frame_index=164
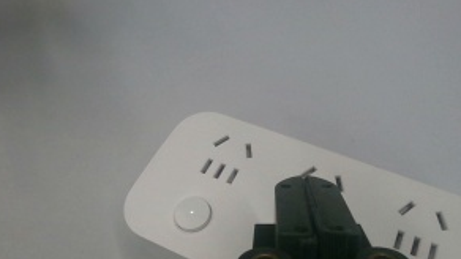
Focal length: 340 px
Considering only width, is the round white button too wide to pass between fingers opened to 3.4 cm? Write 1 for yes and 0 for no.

0

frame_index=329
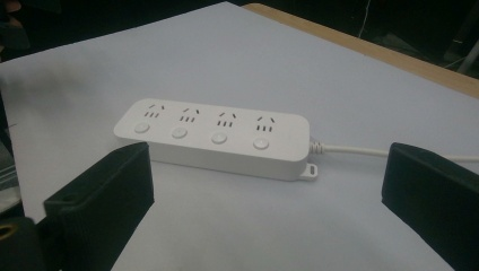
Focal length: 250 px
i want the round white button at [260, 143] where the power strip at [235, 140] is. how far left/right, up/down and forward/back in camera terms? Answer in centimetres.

left 2.4, up 0.3, forward 0.6

